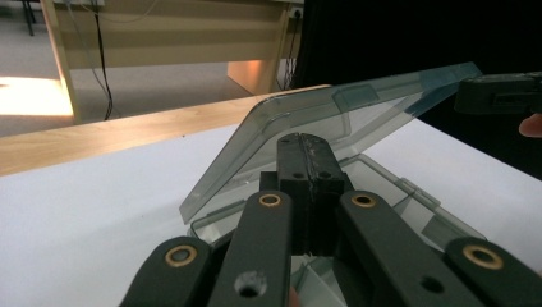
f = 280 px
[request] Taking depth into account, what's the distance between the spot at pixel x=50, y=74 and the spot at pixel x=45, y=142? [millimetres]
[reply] 2033
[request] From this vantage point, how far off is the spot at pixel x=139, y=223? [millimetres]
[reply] 228
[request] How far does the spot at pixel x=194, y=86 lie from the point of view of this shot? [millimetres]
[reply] 2113
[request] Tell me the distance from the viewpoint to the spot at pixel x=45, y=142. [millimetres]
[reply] 316
